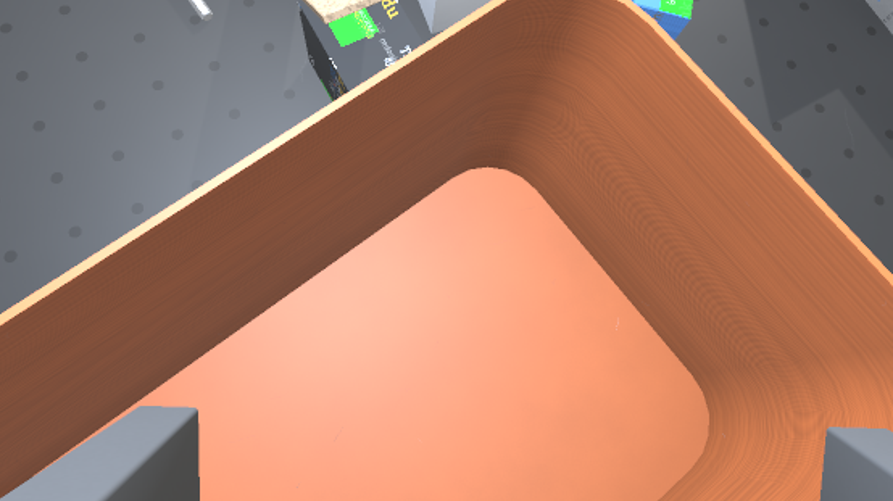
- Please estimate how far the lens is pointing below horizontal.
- 74°
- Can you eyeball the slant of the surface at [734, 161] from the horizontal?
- 90°
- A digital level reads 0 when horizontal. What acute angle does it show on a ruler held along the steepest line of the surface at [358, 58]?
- 0°
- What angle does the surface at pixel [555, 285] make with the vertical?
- 90°
